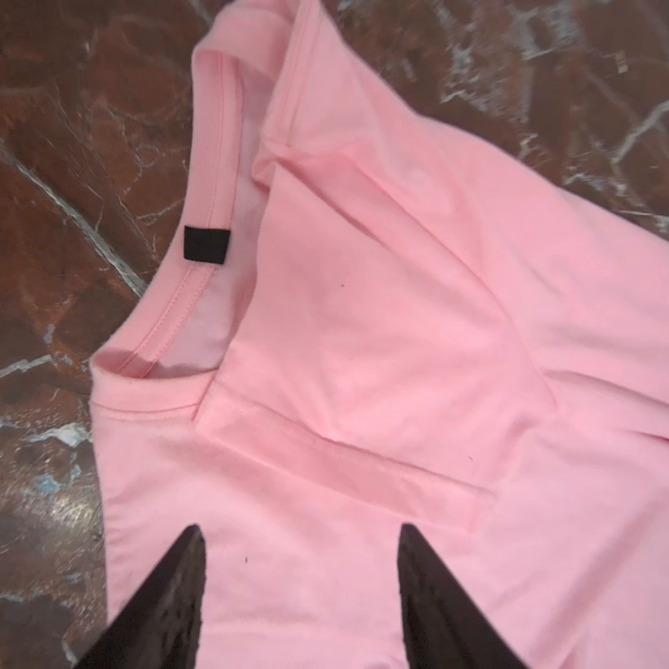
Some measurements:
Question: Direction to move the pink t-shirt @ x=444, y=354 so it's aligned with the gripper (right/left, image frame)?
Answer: Left

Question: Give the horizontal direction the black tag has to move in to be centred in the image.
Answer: Right

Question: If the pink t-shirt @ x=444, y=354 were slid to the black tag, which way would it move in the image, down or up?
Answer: Up

